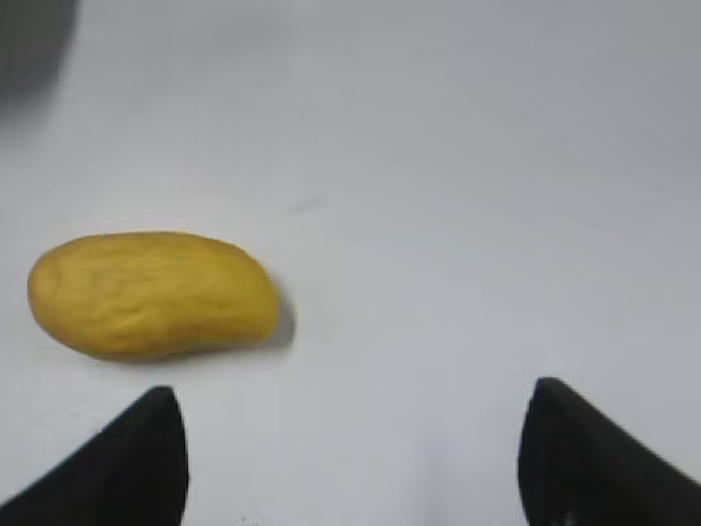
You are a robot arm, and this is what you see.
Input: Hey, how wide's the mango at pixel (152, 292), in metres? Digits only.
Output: 0.067
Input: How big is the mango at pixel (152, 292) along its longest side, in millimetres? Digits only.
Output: 121
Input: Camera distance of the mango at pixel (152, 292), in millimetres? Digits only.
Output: 320
